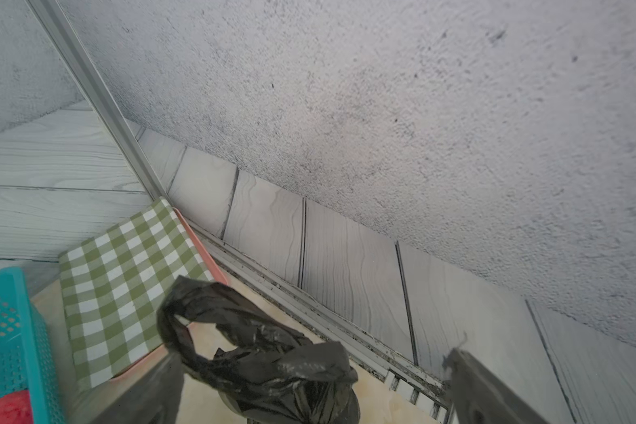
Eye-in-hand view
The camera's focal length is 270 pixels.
> Which way is the knot at <268, 364> from the fingertips, left or right, and how far, in cm?
left 2.3 cm
> How far must I push the gripper forward so the fingertips line up with the knot at <268, 364>, in cm?
~1.6 cm
> Before grasping, in my camera's picture, do I need to go up or down to point straight at the knot at <268, 364>?
down
